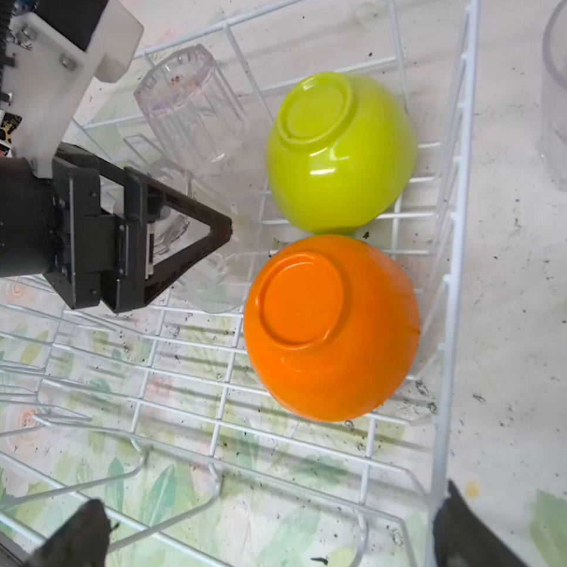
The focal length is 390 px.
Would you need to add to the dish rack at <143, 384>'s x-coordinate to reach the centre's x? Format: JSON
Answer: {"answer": "yes"}
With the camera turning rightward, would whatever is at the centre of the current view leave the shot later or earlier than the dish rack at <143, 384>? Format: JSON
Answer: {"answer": "later"}
